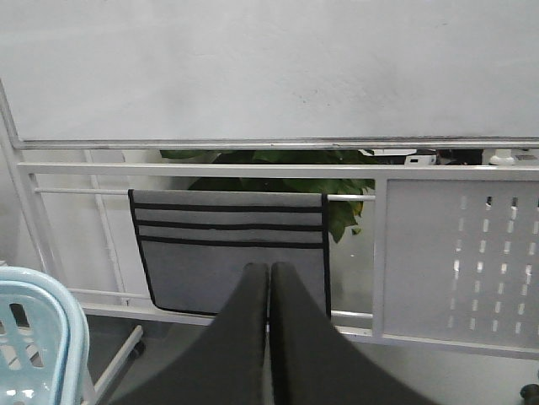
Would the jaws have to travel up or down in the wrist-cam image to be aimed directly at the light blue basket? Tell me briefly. Down, as the camera sees it.
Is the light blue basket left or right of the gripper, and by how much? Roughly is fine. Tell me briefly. Maybe 15 centimeters to the left.
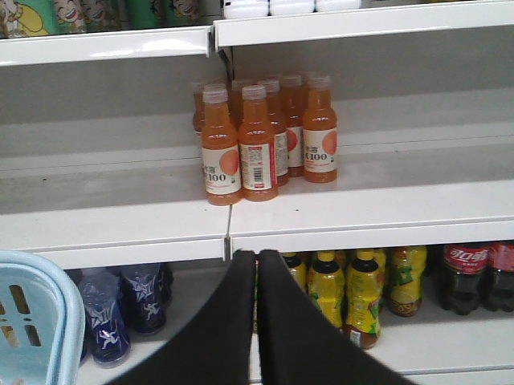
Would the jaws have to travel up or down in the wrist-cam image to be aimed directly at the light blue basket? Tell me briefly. Down, as the camera sees it.
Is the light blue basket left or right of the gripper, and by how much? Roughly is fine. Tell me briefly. Maybe 14 centimeters to the left.
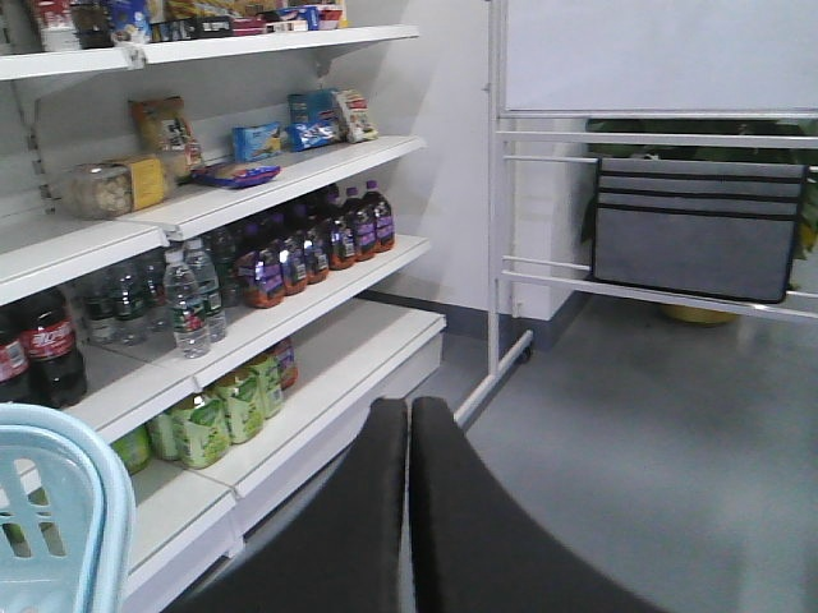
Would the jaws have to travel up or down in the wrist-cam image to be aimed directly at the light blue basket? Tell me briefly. Down, as the camera sees it.
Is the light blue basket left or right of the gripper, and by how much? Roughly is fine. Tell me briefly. Maybe 14 centimeters to the left.
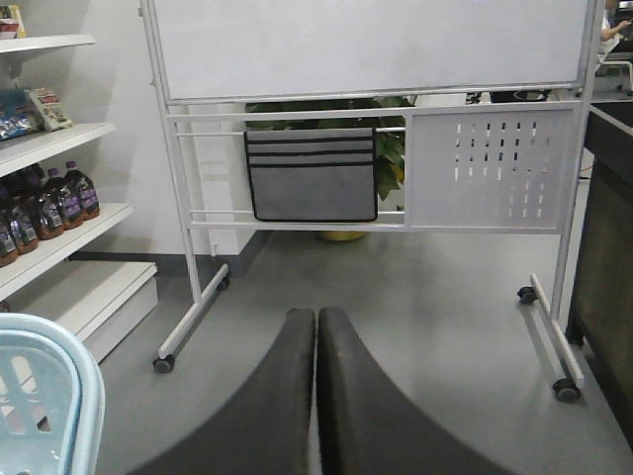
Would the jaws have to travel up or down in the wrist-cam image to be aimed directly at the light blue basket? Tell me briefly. Down, as the camera sees it.
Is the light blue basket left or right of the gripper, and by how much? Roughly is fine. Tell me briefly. Maybe 15 centimeters to the left.
